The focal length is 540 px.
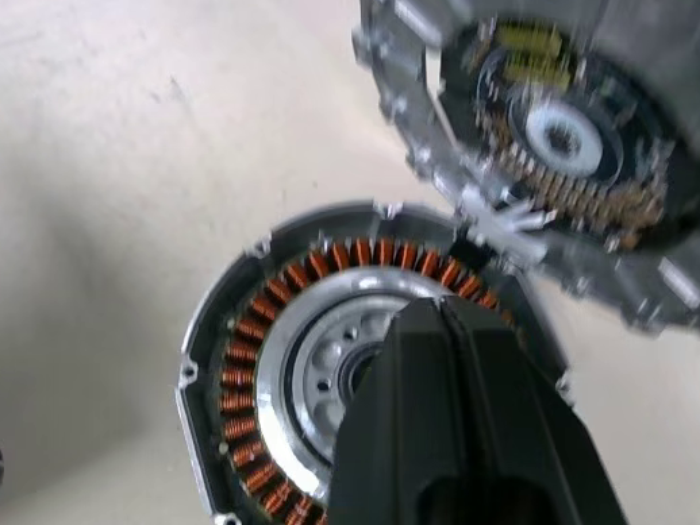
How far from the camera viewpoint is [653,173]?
86mm

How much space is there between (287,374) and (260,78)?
0.109 m

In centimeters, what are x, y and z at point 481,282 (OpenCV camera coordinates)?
(3.6, 0.6, 14.6)

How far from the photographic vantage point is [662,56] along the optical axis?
0.218 ft

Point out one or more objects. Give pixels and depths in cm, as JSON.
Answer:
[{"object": "silver-grey ribbed lid", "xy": [585, 132], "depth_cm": 9.3}]

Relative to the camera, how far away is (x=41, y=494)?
0.140m

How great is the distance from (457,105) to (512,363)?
0.212 feet

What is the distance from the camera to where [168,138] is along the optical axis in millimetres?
177

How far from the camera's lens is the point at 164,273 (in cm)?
16.2

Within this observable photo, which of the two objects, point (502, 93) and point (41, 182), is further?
point (41, 182)

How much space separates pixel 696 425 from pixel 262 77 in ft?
0.590

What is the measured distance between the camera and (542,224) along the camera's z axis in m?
0.119

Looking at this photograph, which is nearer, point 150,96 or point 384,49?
point 384,49

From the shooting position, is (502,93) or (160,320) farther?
(160,320)

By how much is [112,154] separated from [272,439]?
0.350 feet

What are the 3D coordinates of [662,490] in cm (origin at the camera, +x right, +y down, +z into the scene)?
(9.0, 6.6, 14.9)

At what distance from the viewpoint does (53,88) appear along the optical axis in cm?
18.1

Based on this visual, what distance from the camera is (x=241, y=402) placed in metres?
0.129
